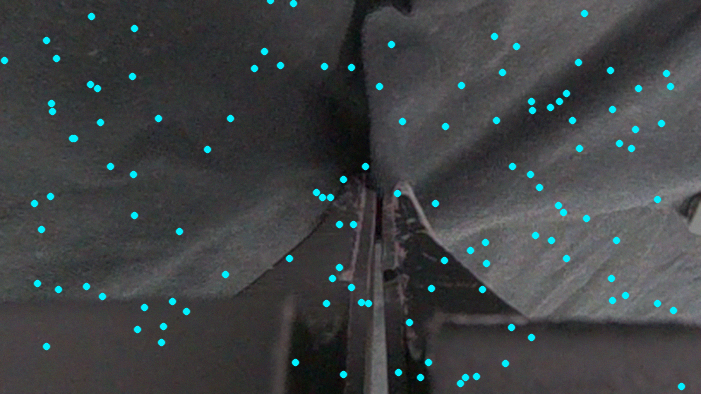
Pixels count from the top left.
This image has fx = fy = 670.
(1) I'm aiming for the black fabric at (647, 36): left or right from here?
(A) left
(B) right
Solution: (B)
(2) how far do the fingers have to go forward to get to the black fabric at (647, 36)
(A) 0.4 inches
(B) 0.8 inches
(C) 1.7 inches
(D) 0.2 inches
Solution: (C)
